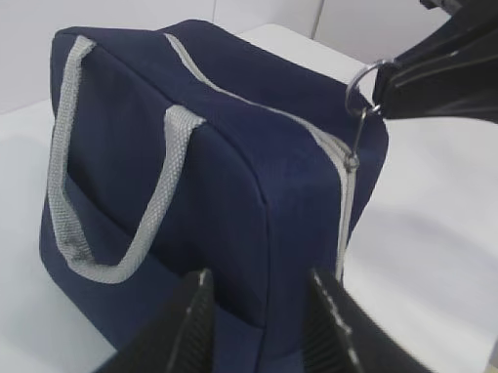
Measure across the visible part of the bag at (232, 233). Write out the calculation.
Real span ≈ 18.6 cm
Opposite edges: (49, 171), (340, 270)
Span in the image = √((340 - 49)² + (270 - 171)²) = 307 px
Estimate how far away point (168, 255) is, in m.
0.276
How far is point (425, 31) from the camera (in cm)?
103.6
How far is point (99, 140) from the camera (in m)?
0.291
